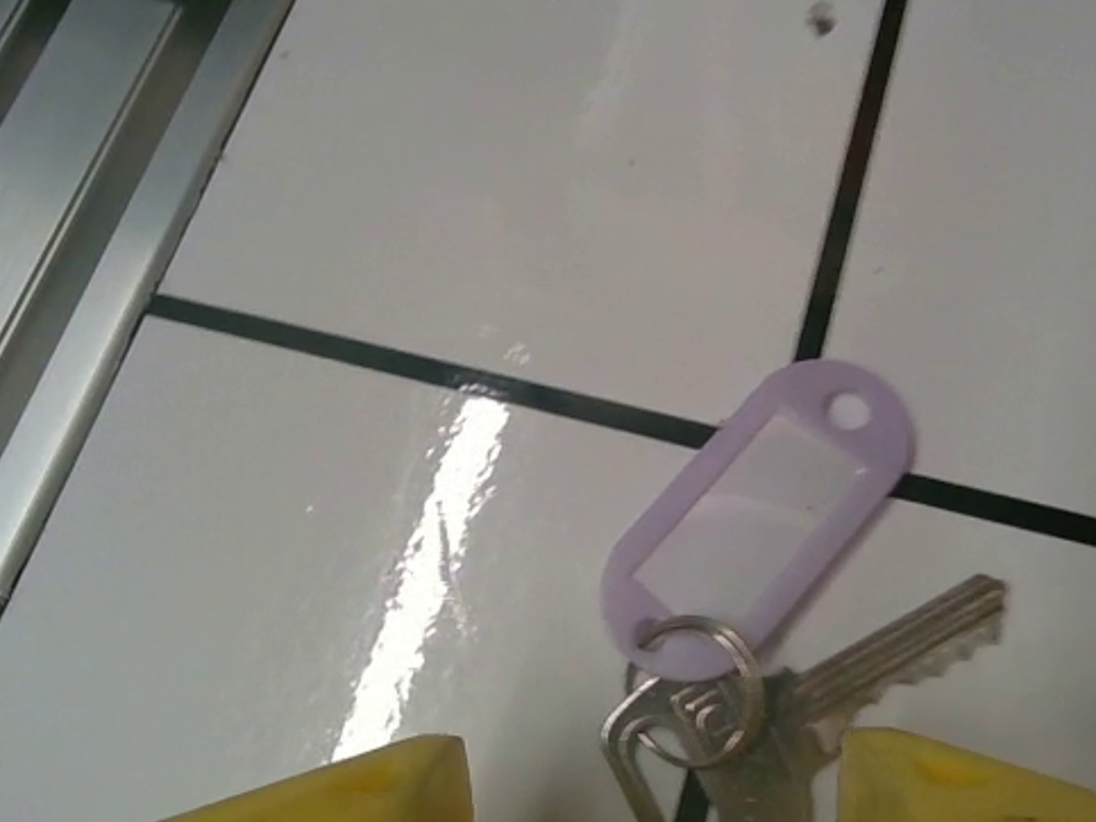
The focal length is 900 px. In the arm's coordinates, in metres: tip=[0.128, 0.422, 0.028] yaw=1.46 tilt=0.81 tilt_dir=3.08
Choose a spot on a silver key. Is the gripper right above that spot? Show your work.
Silver key: at (908, 646)
Where the gripper would land: (661, 780)
Offset right in the picture ~ 0.031 m
Offset up in the picture ~ 0.014 m
Picture right, in the arm's axes = (cos(yaw), sin(yaw)) = (cos(1.46), sin(1.46)) = (0.111, 0.994)
Picture up, in the arm's axes = (-sin(yaw), cos(yaw)) = (-0.994, 0.111)
Move = offset right * picture right + offset up * picture up = 0.031 * (0.111, 0.994) + 0.014 * (-0.994, 0.111) = (-0.010, 0.032) m
New position = tip + move = (0.128, 0.422) + (-0.010, 0.032) = (0.118, 0.454) m
Length of the move = sqrt((-0.010)**2 + 0.032**2) = 0.034 m
Lined up (within 0.02 m)? 0.034 >= 0.02, so no
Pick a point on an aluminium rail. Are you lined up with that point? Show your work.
Aluminium rail: at (48, 237)
Where the gripper would land: (661, 780)
Offset right in the picture ~ -0.096 m
Offset up in the picture ~ 0.082 m
Picture right, in the arm's axes = (cos(yaw), sin(yaw)) = (cos(1.46), sin(1.46)) = (0.111, 0.994)
Picture up, in the arm's axes = (-sin(yaw), cos(yaw)) = (-0.994, 0.111)
Move = offset right * picture right + offset up * picture up = -0.096 * (0.111, 0.994) + 0.082 * (-0.994, 0.111) = (-0.092, -0.086) m
New position = tip + move = (0.128, 0.422) + (-0.092, -0.086) = (0.036, 0.336) m
Length of the move = sqrt((-0.092)**2 + (-0.086)**2) = 0.126 m
Lined up (within 0.02 m)? 0.126 >= 0.02, so no
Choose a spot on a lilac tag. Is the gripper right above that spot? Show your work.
Lilac tag: at (761, 500)
Where the gripper would land: (661, 780)
Offset right in the picture ~ 0.013 m
Offset up in the picture ~ 0.034 m
Picture right, in the arm's axes = (cos(yaw), sin(yaw)) = (cos(1.46), sin(1.46)) = (0.111, 0.994)
Picture up, in the arm's axes = (-sin(yaw), cos(yaw)) = (-0.994, 0.111)
Move = offset right * picture right + offset up * picture up = 0.013 * (0.111, 0.994) + 0.034 * (-0.994, 0.111) = (-0.032, 0.017) m
New position = tip + move = (0.128, 0.422) + (-0.032, 0.017) = (0.096, 0.439) m
Length of the move = sqrt((-0.032)**2 + 0.017**2) = 0.036 m
Lined up (within 0.02 m)? 0.036 >= 0.02, so no
